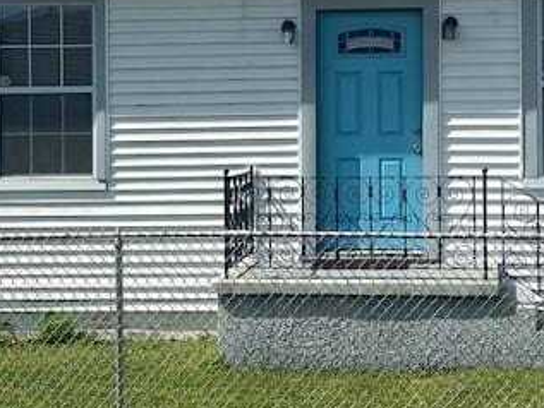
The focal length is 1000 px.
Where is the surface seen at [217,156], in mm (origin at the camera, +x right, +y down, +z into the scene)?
(-480, -416, 8802)

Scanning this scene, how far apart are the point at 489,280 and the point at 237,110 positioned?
2.86 meters

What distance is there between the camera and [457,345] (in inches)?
279

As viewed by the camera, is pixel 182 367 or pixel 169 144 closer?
pixel 182 367

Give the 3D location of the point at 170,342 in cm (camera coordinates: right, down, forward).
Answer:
(-84, 115, 847)

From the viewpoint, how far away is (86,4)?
29.0 feet

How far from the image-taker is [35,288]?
9.07 metres

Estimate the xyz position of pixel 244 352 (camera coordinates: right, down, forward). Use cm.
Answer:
(-19, 105, 721)

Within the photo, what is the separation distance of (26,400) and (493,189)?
419 cm

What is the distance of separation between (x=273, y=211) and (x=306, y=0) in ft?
6.10

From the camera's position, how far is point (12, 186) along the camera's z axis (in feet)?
29.4

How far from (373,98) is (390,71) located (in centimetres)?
28

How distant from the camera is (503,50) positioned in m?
8.37

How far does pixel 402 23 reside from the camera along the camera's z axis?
8.54 m

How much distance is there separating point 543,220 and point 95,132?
3.95 meters

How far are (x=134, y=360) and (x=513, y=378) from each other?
282cm

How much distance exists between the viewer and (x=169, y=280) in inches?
355

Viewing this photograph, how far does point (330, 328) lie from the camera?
7126 millimetres

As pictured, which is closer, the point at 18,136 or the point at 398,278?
the point at 398,278

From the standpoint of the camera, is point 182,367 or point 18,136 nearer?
point 182,367

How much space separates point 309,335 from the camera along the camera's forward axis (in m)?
7.14
